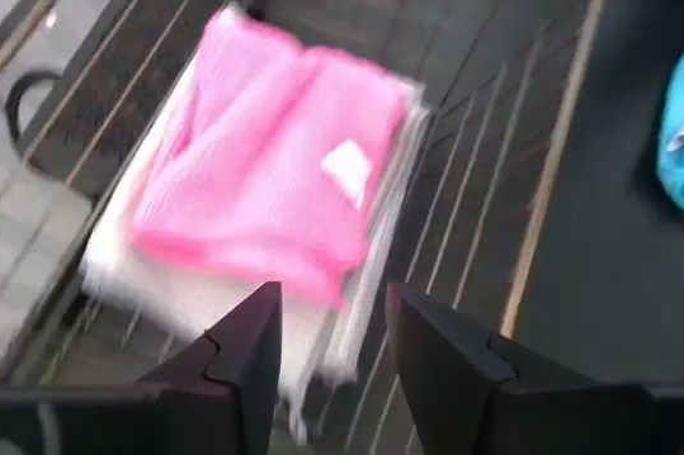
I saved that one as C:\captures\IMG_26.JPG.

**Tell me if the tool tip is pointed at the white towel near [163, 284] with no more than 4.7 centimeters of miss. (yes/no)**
no

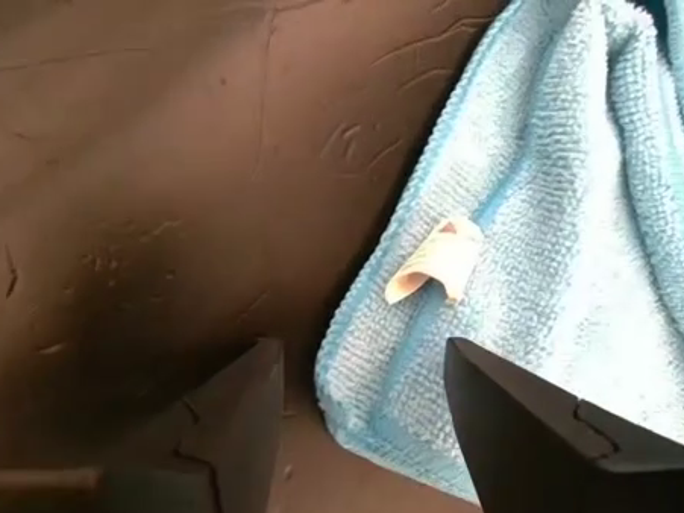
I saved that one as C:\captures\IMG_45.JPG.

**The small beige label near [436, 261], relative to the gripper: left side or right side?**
right

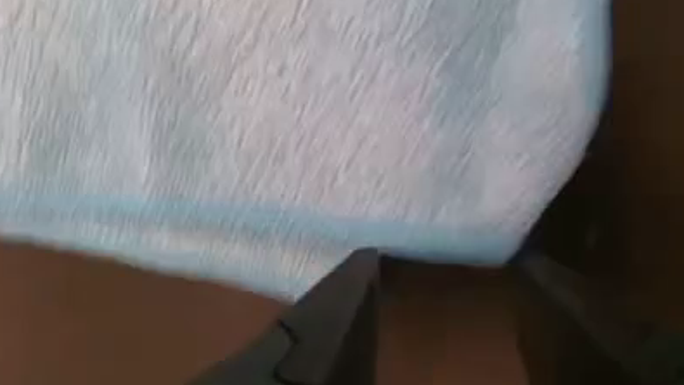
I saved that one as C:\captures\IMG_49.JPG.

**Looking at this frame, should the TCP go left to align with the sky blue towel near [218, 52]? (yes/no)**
yes

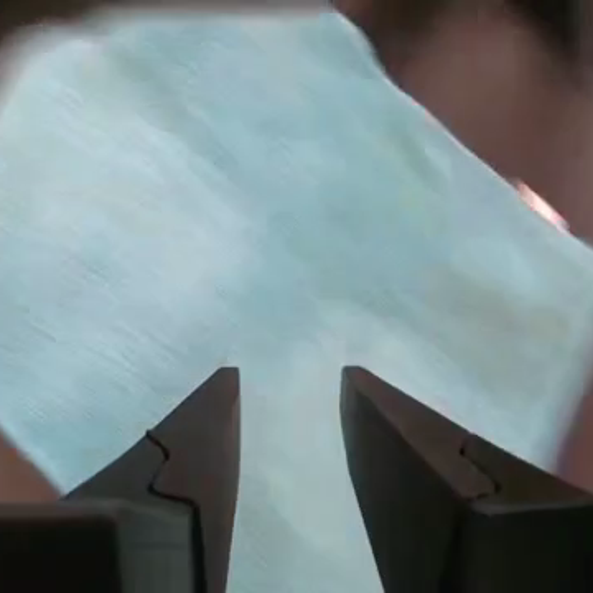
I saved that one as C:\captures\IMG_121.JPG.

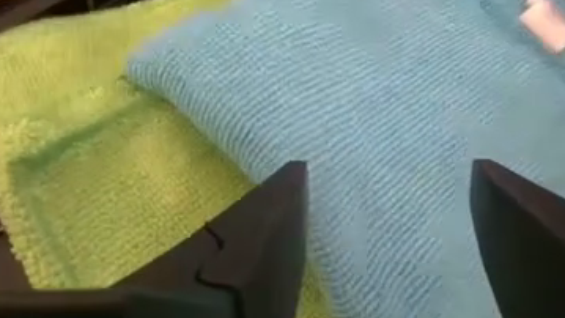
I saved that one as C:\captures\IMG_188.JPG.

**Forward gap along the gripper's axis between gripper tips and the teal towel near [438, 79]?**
approximately 6.8 centimeters

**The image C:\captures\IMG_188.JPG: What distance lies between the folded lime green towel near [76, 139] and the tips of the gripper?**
approximately 9.8 centimeters

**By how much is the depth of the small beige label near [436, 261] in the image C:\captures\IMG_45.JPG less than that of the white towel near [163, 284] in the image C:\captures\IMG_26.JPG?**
13.0 centimeters

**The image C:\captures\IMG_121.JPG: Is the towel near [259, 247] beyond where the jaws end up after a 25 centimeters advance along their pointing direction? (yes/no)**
no

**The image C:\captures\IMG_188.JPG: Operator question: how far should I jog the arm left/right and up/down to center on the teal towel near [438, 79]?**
2.1 centimeters right / 0.2 centimeters up

